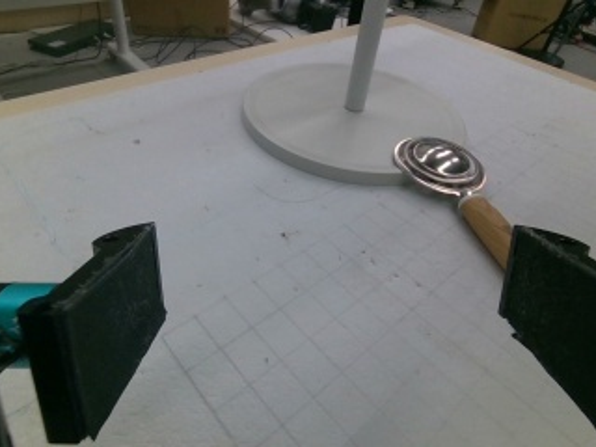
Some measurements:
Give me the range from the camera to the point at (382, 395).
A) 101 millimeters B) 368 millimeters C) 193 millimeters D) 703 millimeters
C
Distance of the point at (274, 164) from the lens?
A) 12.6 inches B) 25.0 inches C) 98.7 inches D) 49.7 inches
A
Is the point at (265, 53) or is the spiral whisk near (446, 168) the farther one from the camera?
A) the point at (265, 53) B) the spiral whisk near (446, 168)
A
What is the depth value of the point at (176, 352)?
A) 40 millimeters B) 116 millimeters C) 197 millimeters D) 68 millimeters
C
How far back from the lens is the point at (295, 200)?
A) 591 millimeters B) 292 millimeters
B
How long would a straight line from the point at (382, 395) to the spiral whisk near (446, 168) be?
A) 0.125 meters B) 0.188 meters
B
